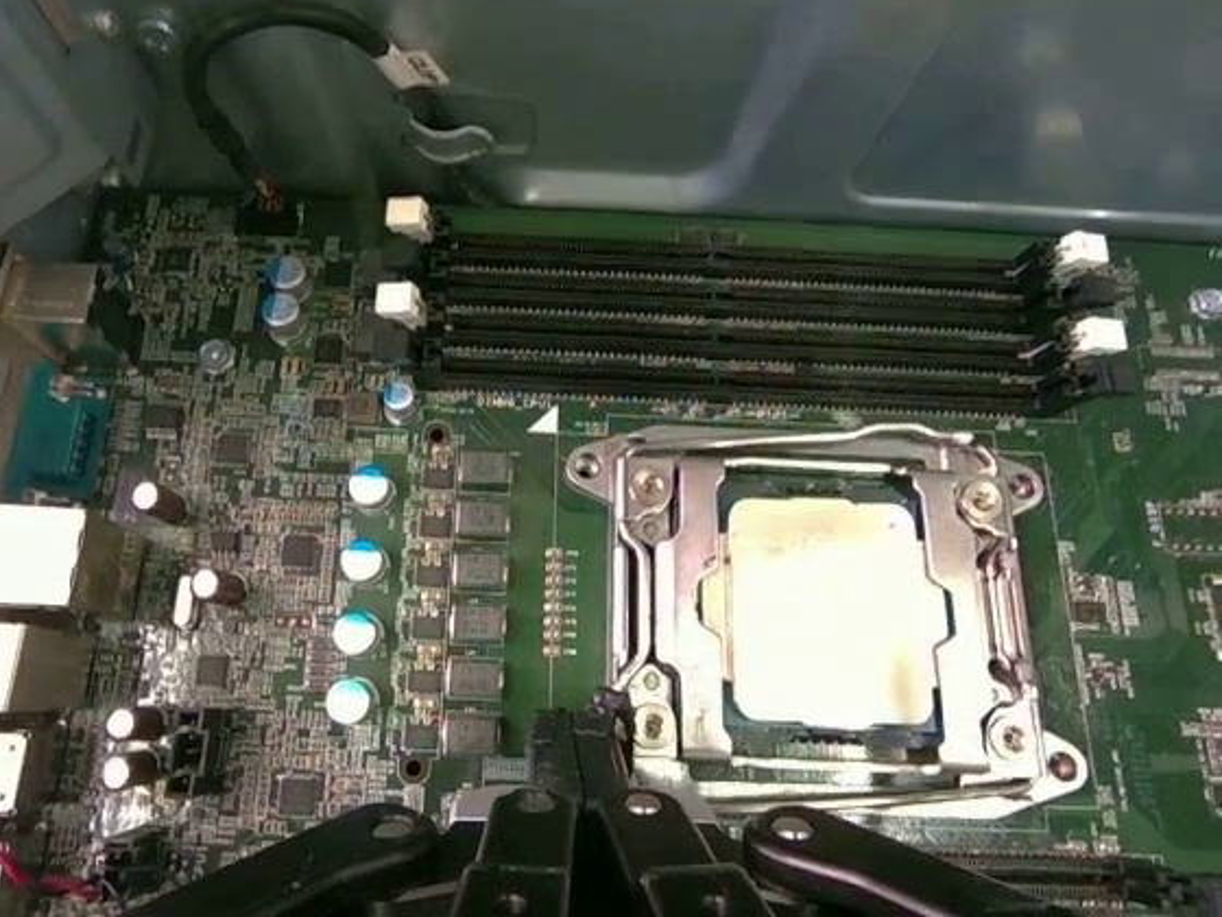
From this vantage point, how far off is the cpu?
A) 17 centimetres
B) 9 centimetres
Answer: A) 17 centimetres
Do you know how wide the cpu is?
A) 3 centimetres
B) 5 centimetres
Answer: B) 5 centimetres
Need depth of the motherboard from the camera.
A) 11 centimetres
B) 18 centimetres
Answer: B) 18 centimetres
